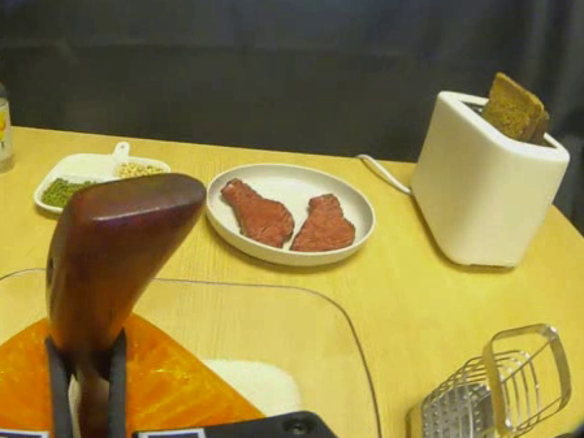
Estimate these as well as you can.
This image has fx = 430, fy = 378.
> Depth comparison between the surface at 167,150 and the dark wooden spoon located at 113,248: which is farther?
Looks like the surface at 167,150.
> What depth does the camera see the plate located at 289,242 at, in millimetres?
It's roughly 457 millimetres from the lens.
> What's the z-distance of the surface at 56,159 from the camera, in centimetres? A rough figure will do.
It's about 54 centimetres away.
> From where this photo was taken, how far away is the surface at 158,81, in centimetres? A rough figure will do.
Somewhere near 63 centimetres.
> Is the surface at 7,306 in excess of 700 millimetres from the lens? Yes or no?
No.
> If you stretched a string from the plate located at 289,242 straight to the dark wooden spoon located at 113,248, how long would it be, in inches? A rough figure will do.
It's about 15 inches.
